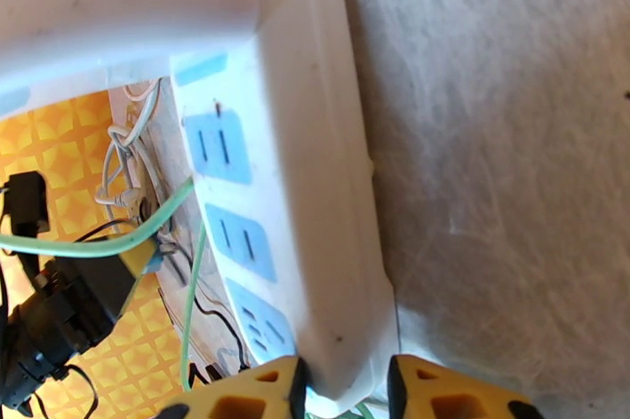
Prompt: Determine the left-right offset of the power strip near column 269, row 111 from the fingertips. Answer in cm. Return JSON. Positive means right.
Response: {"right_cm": -1.6}

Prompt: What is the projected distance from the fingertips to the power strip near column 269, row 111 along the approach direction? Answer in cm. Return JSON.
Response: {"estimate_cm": 0.6}

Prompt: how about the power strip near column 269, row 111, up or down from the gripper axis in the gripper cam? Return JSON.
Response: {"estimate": "up"}

